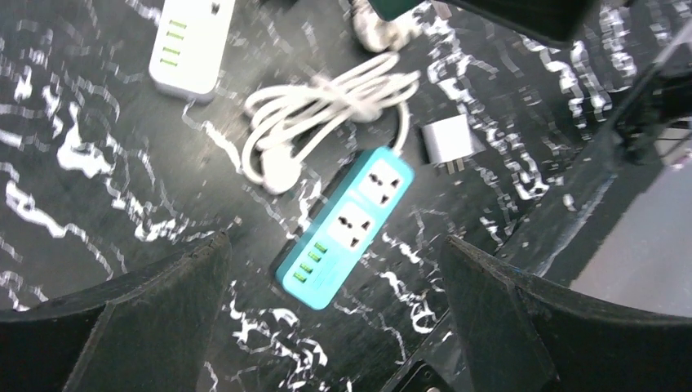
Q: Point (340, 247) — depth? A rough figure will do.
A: 32 centimetres
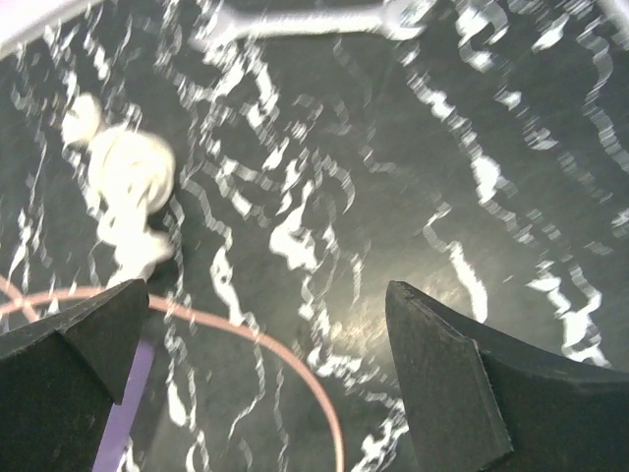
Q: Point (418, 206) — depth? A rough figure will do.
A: 27 centimetres
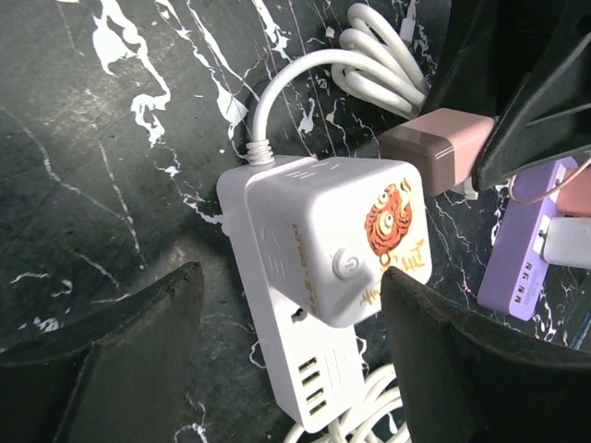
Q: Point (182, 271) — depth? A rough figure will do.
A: 13 centimetres
